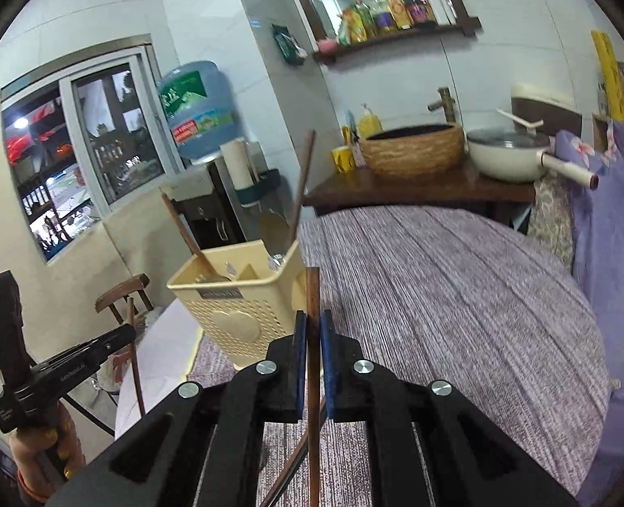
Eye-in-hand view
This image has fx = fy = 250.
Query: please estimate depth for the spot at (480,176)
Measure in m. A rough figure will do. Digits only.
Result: 0.61
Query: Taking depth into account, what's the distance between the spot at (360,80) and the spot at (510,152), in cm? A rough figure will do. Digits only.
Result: 76
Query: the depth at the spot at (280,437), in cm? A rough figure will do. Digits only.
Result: 21
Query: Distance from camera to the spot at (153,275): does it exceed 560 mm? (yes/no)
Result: yes
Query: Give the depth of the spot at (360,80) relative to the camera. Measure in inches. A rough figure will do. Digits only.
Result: 37
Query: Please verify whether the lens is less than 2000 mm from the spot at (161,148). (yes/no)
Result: yes
